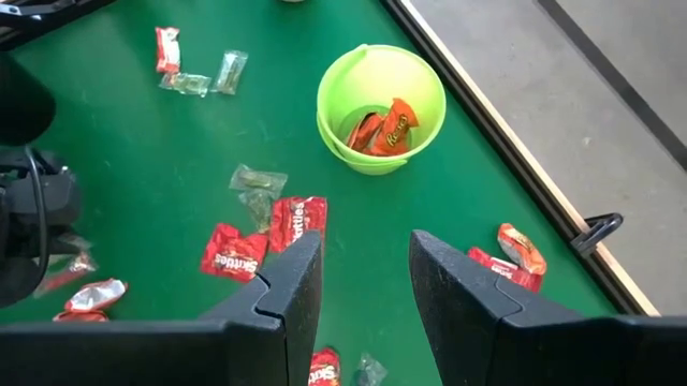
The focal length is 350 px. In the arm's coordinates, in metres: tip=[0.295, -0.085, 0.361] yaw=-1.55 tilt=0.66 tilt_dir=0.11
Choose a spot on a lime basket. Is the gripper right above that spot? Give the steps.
Lime basket: pixel (378, 74)
Going straight down, the gripper lands at: (366, 285)
Gap right in the picture: about 0.018 m
Gap up in the picture: about 0.263 m
Picture right, in the arm's axes = (cos(yaw), sin(yaw)) = (cos(-1.55), sin(-1.55)) = (0.021, -1.000)
Picture up, in the arm's axes = (-sin(yaw), cos(yaw)) = (1.000, 0.021)
Move = gap right * picture right + gap up * picture up = 0.018 * (0.021, -1.000) + 0.263 * (1.000, 0.021) = (0.263, -0.012) m
Goal = tip + move = (0.295, -0.085) + (0.263, -0.012) = (0.558, -0.097) m
Distance to move = sqrt(0.263^2 + (-0.012)^2) = 0.263 m
Lined up (within 0.02 m)? 0.263 >= 0.02, so no
